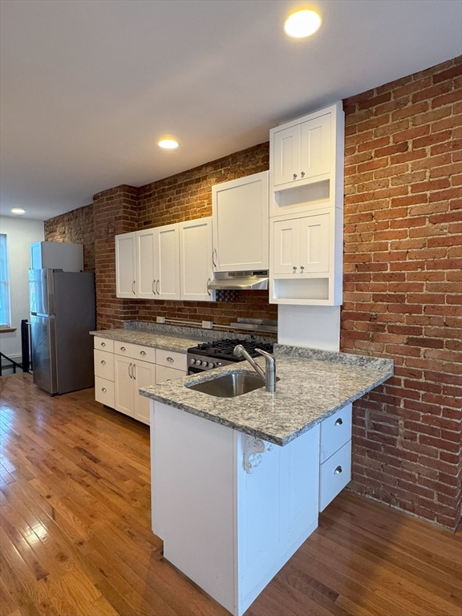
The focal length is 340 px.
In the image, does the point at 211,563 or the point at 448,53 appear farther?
the point at 448,53

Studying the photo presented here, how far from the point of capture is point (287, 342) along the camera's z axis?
8.68 feet

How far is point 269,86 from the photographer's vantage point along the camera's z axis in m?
2.09

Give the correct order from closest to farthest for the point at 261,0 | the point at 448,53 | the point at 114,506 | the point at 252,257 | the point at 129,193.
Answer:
the point at 261,0 → the point at 448,53 → the point at 114,506 → the point at 252,257 → the point at 129,193

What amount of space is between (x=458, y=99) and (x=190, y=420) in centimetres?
221

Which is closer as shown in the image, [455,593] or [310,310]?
[455,593]

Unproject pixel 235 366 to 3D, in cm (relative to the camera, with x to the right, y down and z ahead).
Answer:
(3, 38, 222)

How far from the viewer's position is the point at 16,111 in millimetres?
2383

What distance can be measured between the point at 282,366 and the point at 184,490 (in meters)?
0.99

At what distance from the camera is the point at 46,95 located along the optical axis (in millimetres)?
2174

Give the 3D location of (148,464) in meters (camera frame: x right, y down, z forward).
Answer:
(-0.66, 1.26, 2.74)

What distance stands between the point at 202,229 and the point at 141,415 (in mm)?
1915

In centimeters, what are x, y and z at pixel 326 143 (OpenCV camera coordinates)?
(61, -106, 220)

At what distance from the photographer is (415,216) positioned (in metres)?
2.03

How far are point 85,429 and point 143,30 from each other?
130 inches

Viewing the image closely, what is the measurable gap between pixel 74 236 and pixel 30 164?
2311 mm

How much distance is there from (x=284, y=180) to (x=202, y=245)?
101 cm

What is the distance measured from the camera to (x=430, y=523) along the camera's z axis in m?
2.05

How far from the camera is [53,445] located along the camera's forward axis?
310 cm

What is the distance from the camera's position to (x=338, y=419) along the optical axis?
2.12 metres

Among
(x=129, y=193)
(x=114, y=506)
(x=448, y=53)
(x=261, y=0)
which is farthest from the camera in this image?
(x=129, y=193)

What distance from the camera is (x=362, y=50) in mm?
1776

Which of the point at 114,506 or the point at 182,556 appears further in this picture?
the point at 114,506
